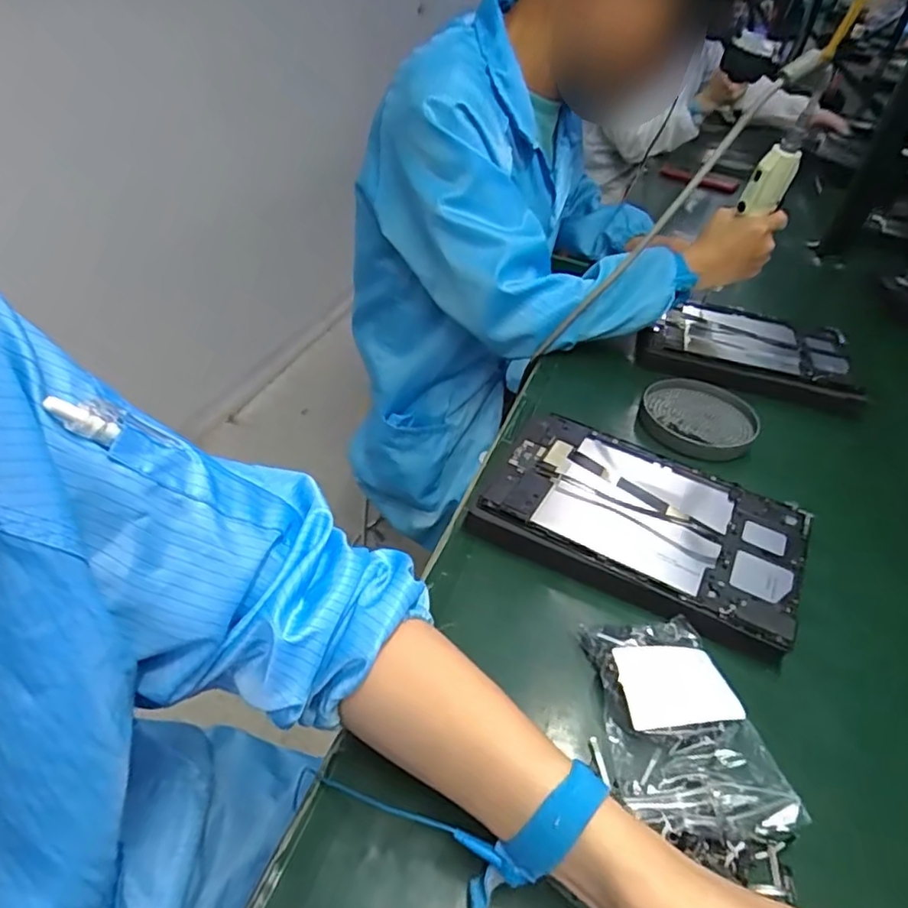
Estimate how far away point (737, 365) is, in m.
0.726
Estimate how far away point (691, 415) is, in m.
0.625
